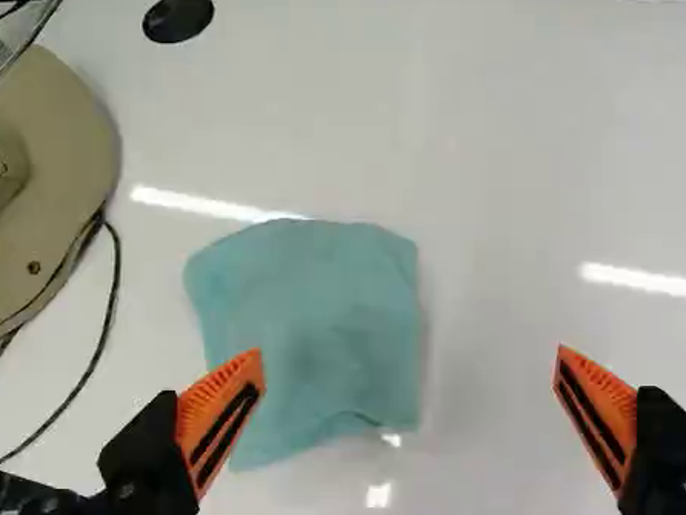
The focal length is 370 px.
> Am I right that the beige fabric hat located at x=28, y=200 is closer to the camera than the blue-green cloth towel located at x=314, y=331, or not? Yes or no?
No.
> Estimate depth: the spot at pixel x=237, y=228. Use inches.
About 14.4 inches.
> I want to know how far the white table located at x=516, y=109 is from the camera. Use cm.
About 35.5 centimeters.
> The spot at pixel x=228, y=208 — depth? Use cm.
About 37.6 centimeters.
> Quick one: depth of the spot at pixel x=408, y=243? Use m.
About 0.311 meters.
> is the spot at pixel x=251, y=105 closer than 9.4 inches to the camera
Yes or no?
No.
